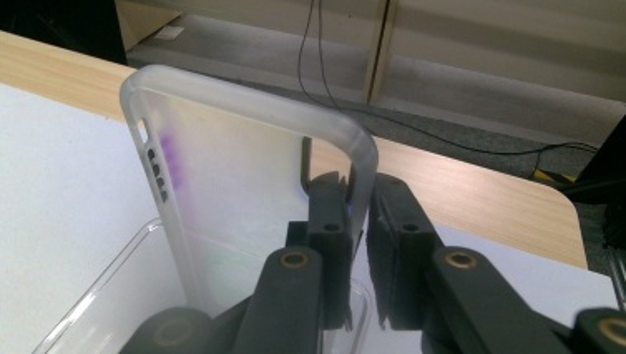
1. camera to the spot at pixel (568,55) distance pls
Answer in mm. No need to be exact. Leave out the unit.
1153
2. Between the spot at pixel (430,72) and the spot at pixel (236,127), which is nearer the lens?
spot at pixel (236,127)
3. please estimate depth for the spot at pixel (391,213)
Answer in mm. No need to be exact. Leave out the unit.
82
4. The spot at pixel (57,304) and the spot at pixel (557,210): which one is nearer to the camera?
spot at pixel (57,304)
5. What's the depth of the spot at pixel (485,17) in this frame? Answer in mm. No need to be exact. Leave out the unit.
1154
6. Straight-line distance, the spot at pixel (391,213) to the spot at pixel (557,210)? Answer in mm. No need to be exact. Leave out the unit.
291
